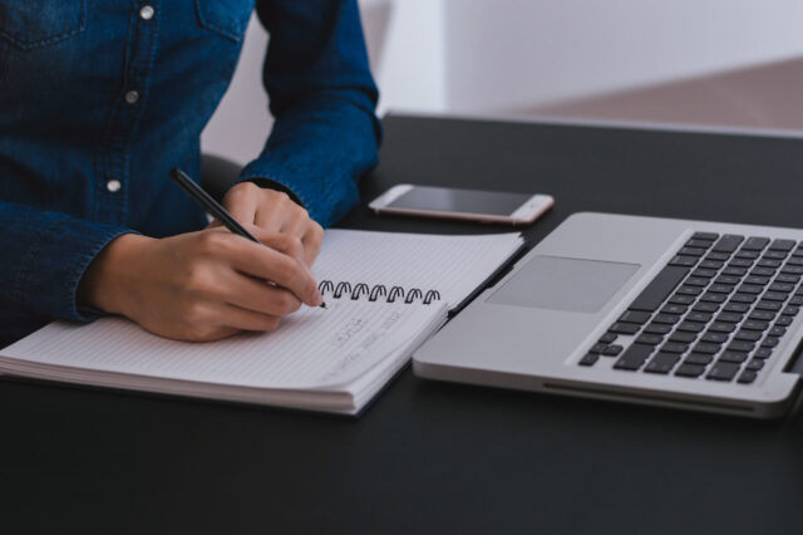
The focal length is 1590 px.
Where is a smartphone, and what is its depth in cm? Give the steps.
Position in the image: (462, 204)
Edges: (373, 200), (548, 209)
Size in pixels = √((548 − 373)² + (209 − 200)²) = 175 px
Physical size ≈ 13.0 cm
Depth = focal length × physical size ÷ size in pixels = 1590 × 13.0 ÷ 175 = 118.1 cm
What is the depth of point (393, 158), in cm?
133.2
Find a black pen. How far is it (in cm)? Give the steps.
Position in the image: (212, 206)
Edges: (171, 171), (325, 305)
Size in pixels = √((325 − 171)² + (305 − 171)²) = 204 px
Physical size ≈ 12.5 cm
Depth = focal length × physical size ÷ size in pixels = 1590 × 12.5 ÷ 204 = 97.4 cm
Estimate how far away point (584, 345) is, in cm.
90.2
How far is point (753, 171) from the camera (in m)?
1.221
